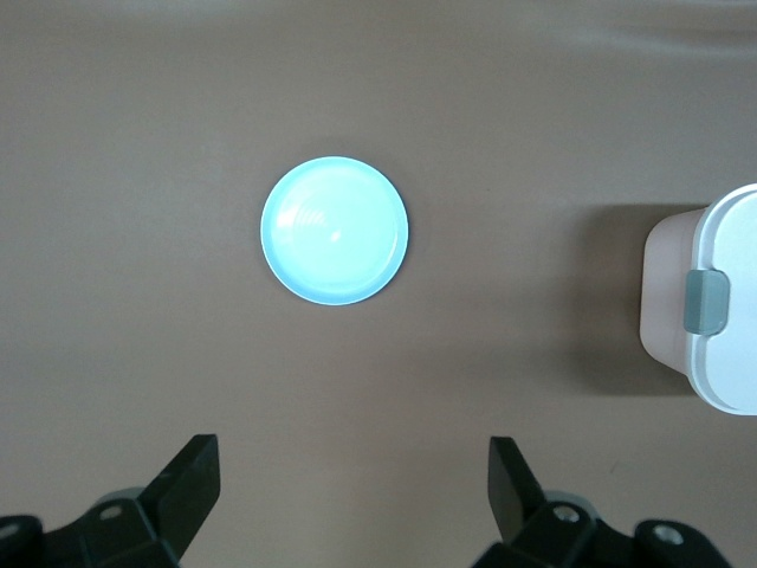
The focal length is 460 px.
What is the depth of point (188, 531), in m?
0.125
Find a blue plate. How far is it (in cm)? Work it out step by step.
Location: (335, 218)
Edge pixels: (334, 156), (334, 304)
Span in pixels = 304 - 156 = 148 px
Physical span: about 18.6 cm
Depth = focal length * physical span / span in pixels = 460 * 18.6 / 148 = 57.8 cm
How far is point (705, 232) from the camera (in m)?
0.457
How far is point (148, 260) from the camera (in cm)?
59.1
